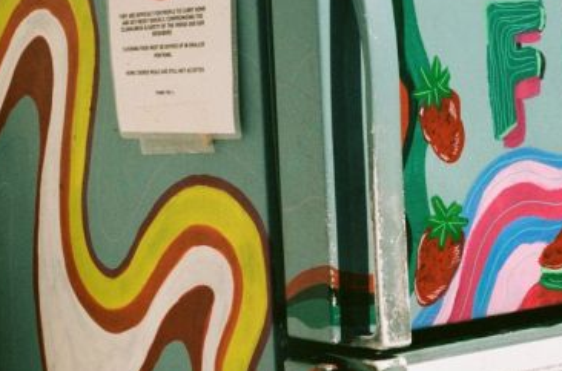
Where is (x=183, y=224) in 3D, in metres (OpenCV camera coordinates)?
(-0.15, 0.06, 2.33)

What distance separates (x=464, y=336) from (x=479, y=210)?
0.19m

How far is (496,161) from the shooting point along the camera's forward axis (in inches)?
87.0

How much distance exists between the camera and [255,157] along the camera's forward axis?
2.19 m

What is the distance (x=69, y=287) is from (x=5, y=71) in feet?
1.43

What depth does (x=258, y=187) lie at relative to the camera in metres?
2.19

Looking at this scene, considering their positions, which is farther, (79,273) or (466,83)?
(79,273)

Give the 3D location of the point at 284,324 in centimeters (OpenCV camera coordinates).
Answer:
(1, 20, 218)

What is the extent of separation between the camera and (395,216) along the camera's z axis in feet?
6.78

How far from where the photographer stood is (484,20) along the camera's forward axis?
2.19 m

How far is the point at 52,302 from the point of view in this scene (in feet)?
8.69

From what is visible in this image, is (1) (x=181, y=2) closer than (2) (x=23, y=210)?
Yes

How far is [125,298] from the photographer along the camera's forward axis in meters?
2.47

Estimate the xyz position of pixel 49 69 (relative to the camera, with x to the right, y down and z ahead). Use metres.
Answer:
(-0.40, -0.20, 2.61)

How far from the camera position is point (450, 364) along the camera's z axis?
7.06 feet

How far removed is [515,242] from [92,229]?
731mm

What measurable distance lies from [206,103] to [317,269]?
0.33 m

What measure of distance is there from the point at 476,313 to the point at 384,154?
0.31 metres

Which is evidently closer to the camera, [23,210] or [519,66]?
[519,66]

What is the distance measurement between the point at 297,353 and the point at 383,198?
28 cm

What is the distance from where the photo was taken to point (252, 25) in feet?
7.15
